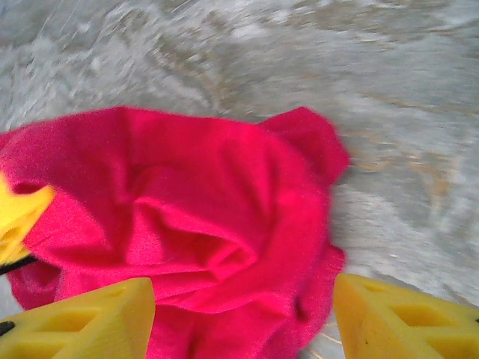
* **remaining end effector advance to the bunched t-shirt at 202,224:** 0.073m
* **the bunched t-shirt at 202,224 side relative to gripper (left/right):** left
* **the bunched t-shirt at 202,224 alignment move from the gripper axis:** left: 0.023m, down: 0.024m
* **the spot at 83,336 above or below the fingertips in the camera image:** below
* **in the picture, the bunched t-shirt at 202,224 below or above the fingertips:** above
